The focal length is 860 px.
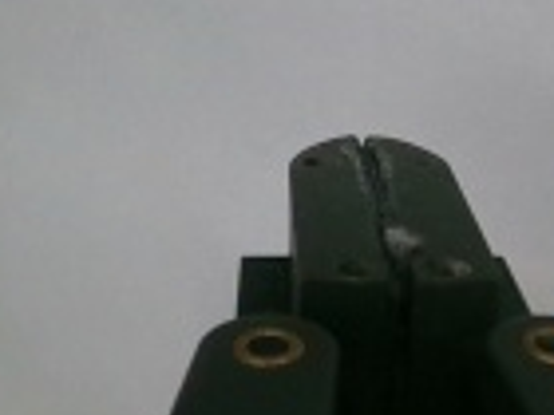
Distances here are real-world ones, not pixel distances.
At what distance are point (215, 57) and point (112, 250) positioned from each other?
0.174 feet

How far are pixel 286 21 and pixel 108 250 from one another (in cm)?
6.9

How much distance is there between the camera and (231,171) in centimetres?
19.6

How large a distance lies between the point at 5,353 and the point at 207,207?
0.055 meters

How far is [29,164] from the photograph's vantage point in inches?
8.30

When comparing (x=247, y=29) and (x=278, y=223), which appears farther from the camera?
(x=247, y=29)

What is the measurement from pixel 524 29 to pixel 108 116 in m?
0.100

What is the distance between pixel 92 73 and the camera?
0.217m

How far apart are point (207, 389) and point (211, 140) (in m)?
0.136

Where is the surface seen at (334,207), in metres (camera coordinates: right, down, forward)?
(0.006, 0.000, 0.096)

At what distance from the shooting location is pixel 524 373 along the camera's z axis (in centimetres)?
7.0

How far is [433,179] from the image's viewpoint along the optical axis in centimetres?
10.5

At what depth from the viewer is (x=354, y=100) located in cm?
19.5

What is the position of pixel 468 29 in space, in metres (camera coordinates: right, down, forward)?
(0.044, -0.041, 0.195)

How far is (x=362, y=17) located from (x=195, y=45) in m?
0.041

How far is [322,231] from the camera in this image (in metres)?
0.090

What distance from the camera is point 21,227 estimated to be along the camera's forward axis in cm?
20.5

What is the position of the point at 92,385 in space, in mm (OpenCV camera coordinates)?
(-39, 38, 185)

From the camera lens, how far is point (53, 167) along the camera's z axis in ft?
0.685
